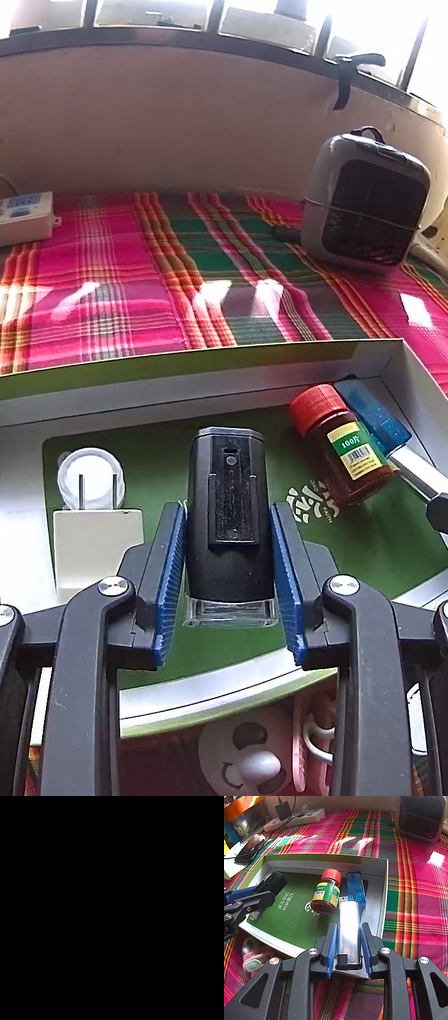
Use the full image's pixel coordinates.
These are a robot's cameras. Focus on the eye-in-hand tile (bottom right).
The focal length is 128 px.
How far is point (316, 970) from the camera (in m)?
0.066
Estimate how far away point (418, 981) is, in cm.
5.5
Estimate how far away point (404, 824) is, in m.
0.239
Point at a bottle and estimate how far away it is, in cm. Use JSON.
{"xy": [327, 892], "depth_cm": 15.0}
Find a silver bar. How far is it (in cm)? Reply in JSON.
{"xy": [349, 929], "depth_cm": 12.0}
